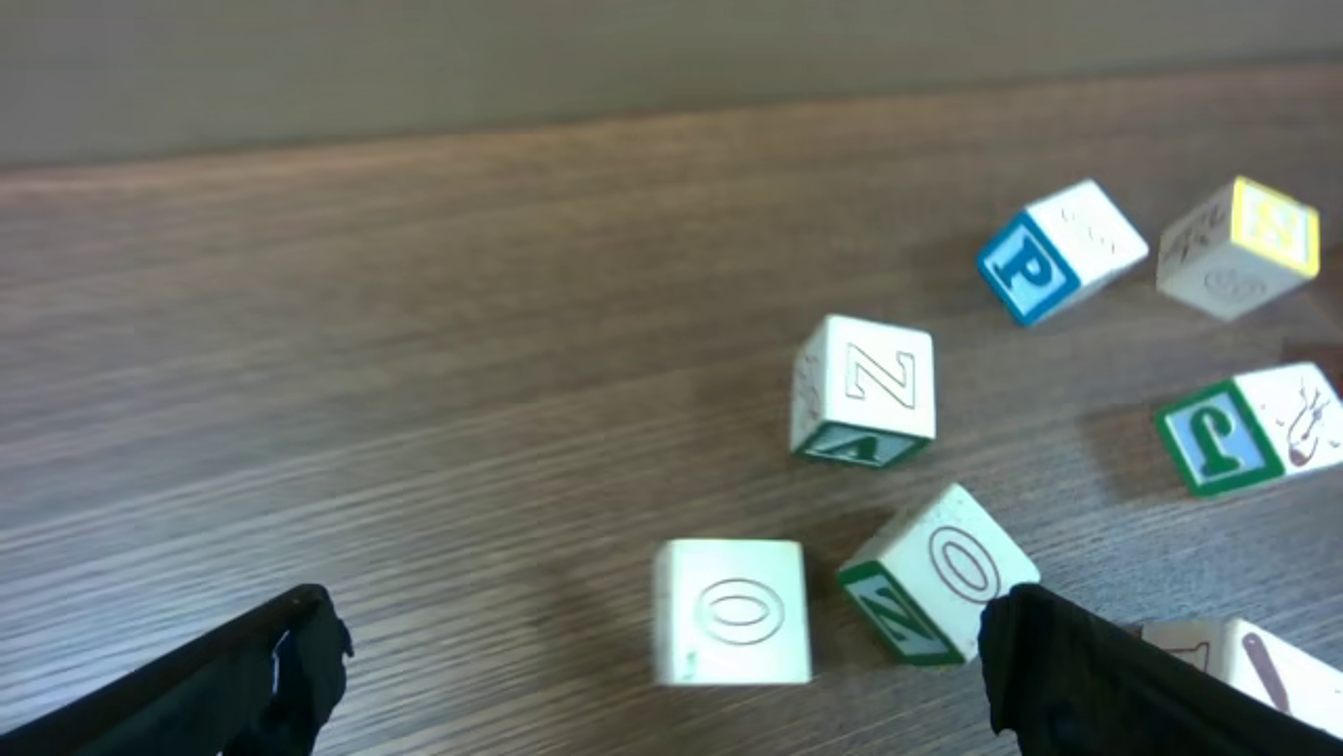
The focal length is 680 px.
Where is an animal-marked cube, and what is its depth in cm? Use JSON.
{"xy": [1064, 248], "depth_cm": 20.2}
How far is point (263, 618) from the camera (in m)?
0.081
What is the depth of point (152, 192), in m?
0.200
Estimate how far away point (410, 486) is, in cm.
17.7
